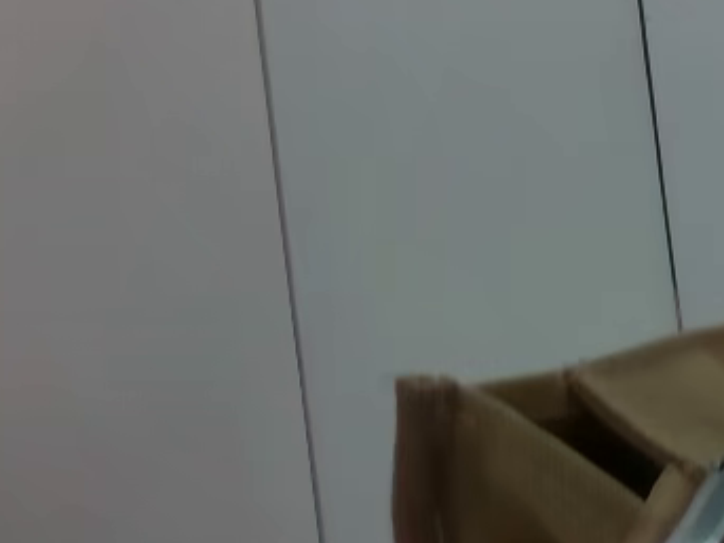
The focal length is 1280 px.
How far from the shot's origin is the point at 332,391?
60.3 centimetres

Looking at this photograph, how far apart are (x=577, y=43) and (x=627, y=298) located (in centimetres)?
17.1

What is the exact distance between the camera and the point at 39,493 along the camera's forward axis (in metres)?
0.471

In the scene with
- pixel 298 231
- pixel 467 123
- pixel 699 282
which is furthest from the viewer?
pixel 699 282

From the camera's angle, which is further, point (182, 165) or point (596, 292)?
point (596, 292)

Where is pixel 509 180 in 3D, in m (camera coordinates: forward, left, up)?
(0.748, -0.086, 0.053)

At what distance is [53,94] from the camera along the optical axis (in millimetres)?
495

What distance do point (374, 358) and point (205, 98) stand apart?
15.7 centimetres

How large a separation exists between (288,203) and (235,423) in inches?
4.22

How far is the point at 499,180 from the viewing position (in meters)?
0.740

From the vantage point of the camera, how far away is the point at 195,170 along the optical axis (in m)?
0.550

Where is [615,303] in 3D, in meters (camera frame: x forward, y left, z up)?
(0.836, -0.165, -0.021)

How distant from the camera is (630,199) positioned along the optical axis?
2.853 ft

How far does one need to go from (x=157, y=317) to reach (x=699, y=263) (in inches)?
19.28

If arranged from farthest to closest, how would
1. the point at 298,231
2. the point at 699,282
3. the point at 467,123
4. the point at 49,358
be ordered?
1. the point at 699,282
2. the point at 467,123
3. the point at 298,231
4. the point at 49,358

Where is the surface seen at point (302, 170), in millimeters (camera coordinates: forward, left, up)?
(605, 28, 48)

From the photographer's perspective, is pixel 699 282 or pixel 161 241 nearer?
pixel 161 241

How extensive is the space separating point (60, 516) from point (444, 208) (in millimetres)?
294

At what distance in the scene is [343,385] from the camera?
610 millimetres

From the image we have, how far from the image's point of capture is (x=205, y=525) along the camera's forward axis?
533mm

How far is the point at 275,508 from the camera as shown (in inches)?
22.27

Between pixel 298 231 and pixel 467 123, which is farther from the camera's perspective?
pixel 467 123

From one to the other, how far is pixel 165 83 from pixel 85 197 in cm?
6.9
